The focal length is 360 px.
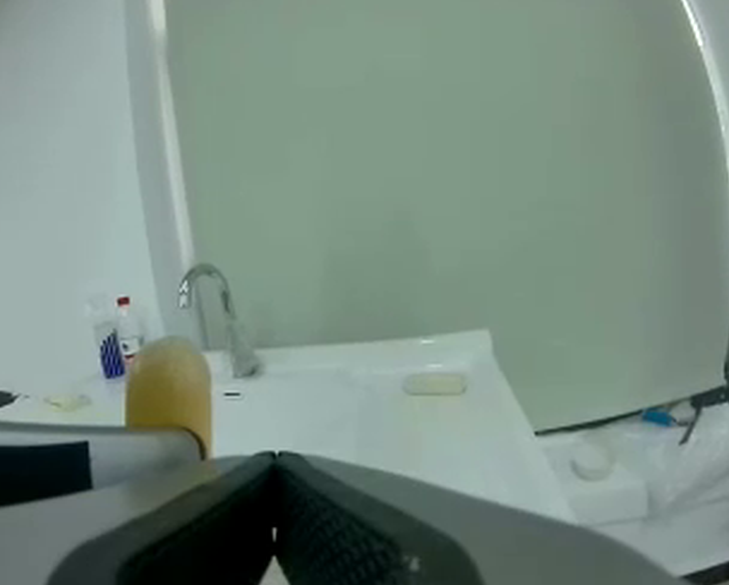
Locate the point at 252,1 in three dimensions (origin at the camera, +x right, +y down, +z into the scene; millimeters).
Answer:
(-286, -868, 853)

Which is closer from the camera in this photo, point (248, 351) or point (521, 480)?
point (521, 480)

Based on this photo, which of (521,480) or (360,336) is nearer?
(521,480)

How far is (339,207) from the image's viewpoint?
0.931 meters

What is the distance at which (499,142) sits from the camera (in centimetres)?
87.1

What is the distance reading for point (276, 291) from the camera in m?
0.983

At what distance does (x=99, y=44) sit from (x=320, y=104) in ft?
2.359

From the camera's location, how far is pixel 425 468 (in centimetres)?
42.7

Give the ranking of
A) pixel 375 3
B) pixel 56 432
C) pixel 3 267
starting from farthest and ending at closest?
pixel 3 267, pixel 375 3, pixel 56 432

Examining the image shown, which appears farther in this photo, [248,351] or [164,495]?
[248,351]

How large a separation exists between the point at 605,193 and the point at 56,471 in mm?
1095

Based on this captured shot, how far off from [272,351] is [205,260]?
391mm

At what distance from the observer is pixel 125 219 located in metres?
0.814

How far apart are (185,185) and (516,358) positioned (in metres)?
1.048

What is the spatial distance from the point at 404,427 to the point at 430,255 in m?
0.508

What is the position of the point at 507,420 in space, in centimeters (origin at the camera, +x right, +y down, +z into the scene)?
(18.9, 16.5, 46.6)

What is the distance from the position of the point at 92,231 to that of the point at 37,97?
59.6 centimetres

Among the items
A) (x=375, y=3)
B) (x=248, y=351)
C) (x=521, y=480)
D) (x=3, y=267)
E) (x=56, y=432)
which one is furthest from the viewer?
(x=3, y=267)

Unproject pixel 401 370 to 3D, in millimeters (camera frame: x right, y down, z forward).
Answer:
(74, 151, 711)

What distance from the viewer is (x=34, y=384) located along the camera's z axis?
0.973 metres

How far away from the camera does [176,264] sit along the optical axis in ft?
3.035

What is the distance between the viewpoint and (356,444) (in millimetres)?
509

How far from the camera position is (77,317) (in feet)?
2.905
